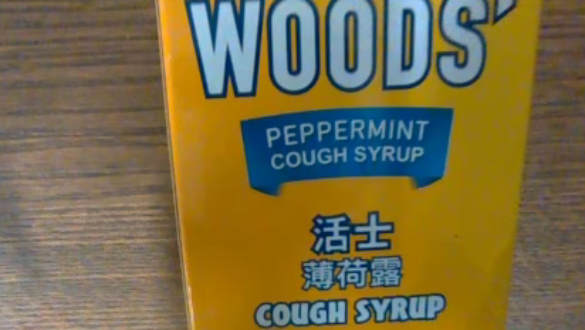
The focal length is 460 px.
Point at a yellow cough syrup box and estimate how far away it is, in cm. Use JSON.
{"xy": [350, 66], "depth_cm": 6.4}
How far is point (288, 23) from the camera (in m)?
0.063
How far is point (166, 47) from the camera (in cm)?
6.3
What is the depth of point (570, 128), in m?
0.111
